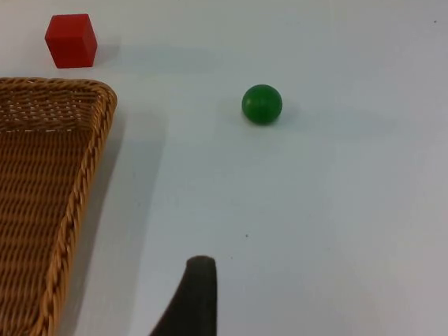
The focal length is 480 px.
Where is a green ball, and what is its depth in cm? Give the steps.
Position in the image: (263, 104)
Endpoints: (261, 84), (261, 125)
Apparent size = 125 - 84 = 41 px
True size ≈ 4.4 cm
Depth = focal length × true size / apparent size = 480 × 4.4 / 41 = 51.5 cm
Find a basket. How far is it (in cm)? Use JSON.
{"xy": [94, 139], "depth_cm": 45.9}
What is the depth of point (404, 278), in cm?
40.9
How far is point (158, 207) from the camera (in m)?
0.477
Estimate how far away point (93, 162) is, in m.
0.445
